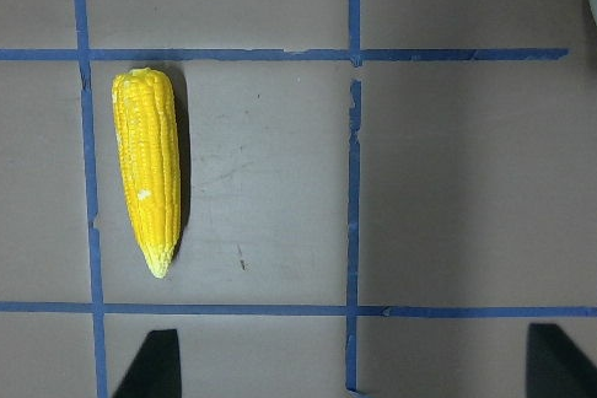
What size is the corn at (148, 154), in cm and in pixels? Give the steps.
Real span ≈ 18.7 cm
Edges: (139, 68), (161, 276)
Span in pixels = √((161 - 139)² + (276 - 68)²) = 209 px
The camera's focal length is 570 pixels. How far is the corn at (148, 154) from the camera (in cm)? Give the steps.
Depth = focal length · real span / span in pixels = 570 · 18.7 / 209 = 51.0 cm
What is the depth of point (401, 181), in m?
0.51
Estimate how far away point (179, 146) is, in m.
0.51
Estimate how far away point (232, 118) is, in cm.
50.4
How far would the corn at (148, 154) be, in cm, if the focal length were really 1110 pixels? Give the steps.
Depth = focal length · real span / span in pixels = 1110 · 18.7 / 209 = 99.3 cm
